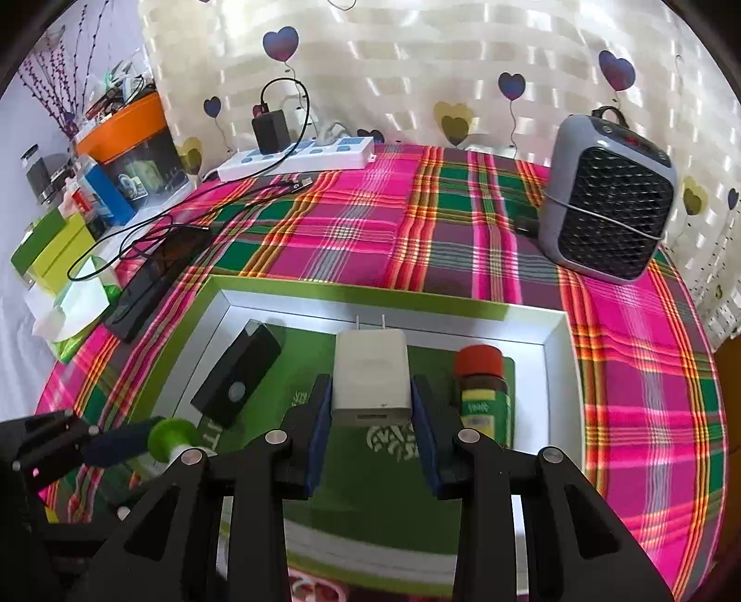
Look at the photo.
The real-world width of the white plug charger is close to 32 millimeters.
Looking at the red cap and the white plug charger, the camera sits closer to the white plug charger.
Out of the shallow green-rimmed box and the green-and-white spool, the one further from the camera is the shallow green-rimmed box.
